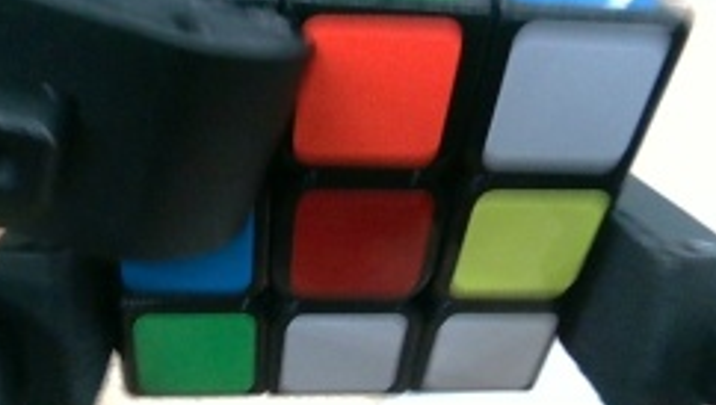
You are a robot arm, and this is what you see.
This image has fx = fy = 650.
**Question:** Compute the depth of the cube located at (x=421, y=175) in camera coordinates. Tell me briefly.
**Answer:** The cube located at (x=421, y=175) sits 7.0 centimeters from the camera.

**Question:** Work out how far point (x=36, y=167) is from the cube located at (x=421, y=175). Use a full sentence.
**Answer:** A straight line from point (x=36, y=167) to the cube located at (x=421, y=175) would be 3.9 centimeters long.

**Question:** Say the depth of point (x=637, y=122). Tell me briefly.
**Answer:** Point (x=637, y=122) is at a depth of 7.0 centimeters.

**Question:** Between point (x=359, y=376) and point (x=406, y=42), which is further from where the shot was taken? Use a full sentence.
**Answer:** Of point (x=406, y=42) and point (x=359, y=376), the one with the larger depth is point (x=359, y=376).

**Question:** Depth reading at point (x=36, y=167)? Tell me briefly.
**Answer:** The picture puts point (x=36, y=167) at a depth of 4.7 centimeters.

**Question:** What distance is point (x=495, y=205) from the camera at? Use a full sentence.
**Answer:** In this image, the depth of point (x=495, y=205) is roughly 7.4 centimeters.

